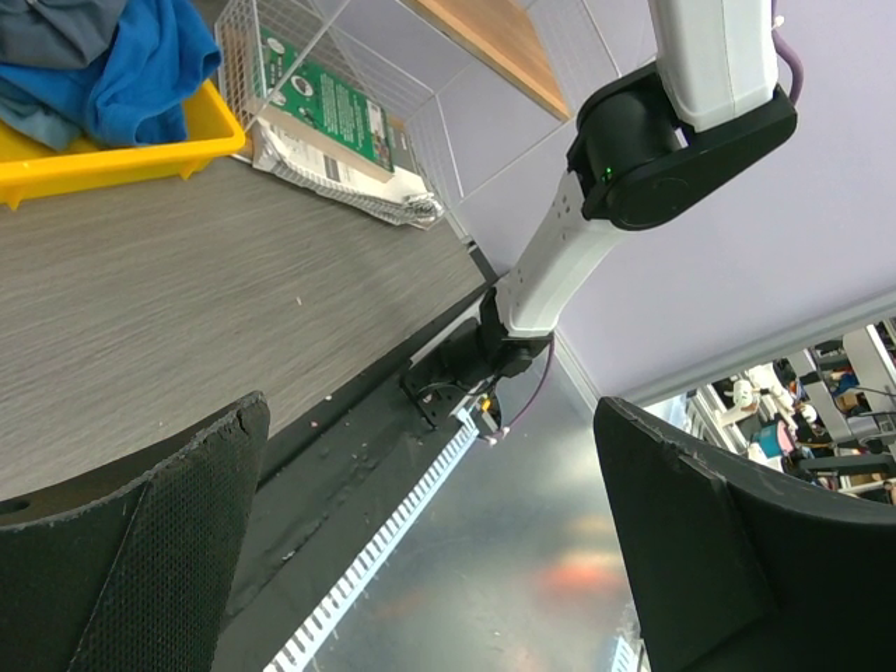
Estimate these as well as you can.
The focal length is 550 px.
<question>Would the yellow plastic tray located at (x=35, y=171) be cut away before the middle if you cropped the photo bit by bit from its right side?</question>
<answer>No.</answer>
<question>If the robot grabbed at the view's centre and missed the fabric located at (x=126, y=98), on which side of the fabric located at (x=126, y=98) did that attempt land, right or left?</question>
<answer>Right.</answer>
